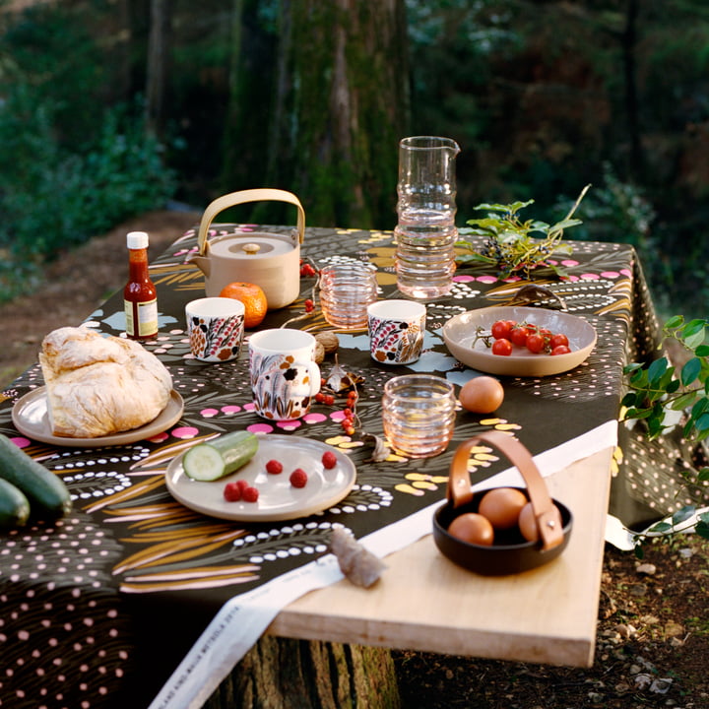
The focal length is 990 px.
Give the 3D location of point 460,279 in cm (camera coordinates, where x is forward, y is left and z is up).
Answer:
(281, -30, 21)

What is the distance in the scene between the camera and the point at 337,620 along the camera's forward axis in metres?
1.29

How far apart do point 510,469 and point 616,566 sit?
156 cm

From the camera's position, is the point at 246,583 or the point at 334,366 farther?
the point at 334,366

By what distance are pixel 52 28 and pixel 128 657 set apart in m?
7.93

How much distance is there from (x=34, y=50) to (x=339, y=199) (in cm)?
449

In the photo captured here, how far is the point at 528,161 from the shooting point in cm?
724

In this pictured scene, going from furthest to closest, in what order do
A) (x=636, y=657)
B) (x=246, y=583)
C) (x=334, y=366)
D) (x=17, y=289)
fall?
(x=17, y=289)
(x=636, y=657)
(x=334, y=366)
(x=246, y=583)

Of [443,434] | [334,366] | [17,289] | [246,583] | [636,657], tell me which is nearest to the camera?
[246,583]

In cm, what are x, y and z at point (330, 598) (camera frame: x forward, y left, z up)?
(132, 3, -32)

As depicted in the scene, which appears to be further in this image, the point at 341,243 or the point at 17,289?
the point at 17,289

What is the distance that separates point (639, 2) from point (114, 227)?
4.06 m

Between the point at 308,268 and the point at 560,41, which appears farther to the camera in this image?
the point at 560,41

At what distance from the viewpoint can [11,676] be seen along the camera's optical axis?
4.64 feet

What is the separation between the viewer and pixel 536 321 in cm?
234

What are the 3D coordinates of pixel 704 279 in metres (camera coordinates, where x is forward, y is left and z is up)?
(6.49, -2.29, 0.49)

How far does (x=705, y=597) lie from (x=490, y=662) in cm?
73

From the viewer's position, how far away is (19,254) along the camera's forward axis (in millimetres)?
7008

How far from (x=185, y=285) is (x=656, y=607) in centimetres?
162

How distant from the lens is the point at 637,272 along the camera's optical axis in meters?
3.02

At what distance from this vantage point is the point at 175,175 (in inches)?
319

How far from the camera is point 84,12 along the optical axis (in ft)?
27.9

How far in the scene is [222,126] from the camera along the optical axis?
8.37 meters
